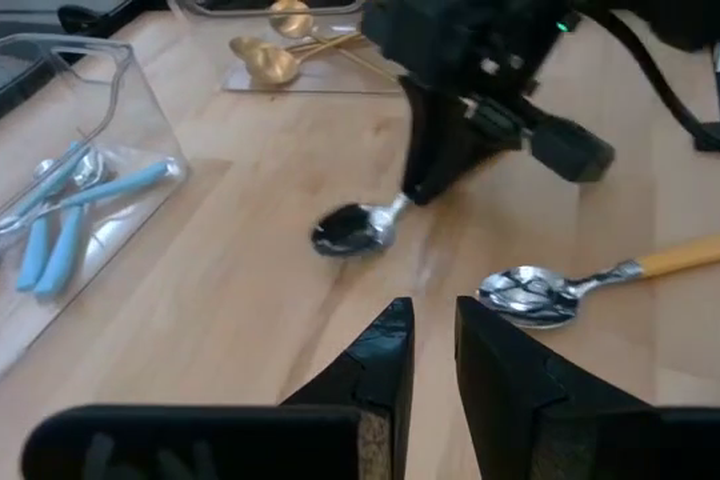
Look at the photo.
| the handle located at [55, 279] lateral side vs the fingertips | Left. |
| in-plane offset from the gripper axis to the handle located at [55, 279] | 253 mm left, 76 mm down. |
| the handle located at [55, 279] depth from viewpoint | 313 mm. |
